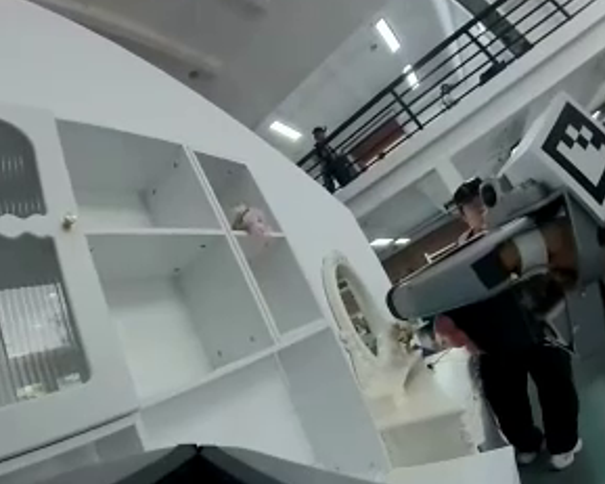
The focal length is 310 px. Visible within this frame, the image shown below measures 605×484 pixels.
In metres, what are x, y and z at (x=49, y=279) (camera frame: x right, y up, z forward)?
(-0.360, -0.044, 0.355)

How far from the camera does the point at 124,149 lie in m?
0.74

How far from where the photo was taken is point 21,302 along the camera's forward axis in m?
0.31

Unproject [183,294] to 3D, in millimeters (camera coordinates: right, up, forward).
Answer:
(-332, -145, 841)

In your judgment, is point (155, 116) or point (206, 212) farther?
point (155, 116)

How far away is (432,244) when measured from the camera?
7354 mm

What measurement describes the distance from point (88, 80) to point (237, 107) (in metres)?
4.47

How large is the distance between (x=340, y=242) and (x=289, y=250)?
121.9 centimetres

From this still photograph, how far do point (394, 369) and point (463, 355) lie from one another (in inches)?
16.89

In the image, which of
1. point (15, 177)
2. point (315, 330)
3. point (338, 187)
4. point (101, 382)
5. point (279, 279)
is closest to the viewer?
point (101, 382)

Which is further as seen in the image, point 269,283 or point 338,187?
point 338,187

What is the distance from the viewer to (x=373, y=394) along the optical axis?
1384 millimetres

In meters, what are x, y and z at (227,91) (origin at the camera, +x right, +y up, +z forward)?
(-1.111, 2.536, 5.063)

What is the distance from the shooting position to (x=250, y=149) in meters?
1.87

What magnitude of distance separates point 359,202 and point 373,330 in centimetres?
262.7

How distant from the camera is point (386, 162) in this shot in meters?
4.13

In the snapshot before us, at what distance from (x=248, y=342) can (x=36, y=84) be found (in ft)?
3.65

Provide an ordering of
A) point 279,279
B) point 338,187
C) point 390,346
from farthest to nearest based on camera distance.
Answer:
point 338,187 > point 390,346 > point 279,279

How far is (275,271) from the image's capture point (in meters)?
1.03

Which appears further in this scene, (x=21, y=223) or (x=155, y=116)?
(x=155, y=116)

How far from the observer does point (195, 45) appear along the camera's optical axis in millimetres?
4253

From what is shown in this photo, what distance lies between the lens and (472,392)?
129.9cm

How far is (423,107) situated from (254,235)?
4.37 m
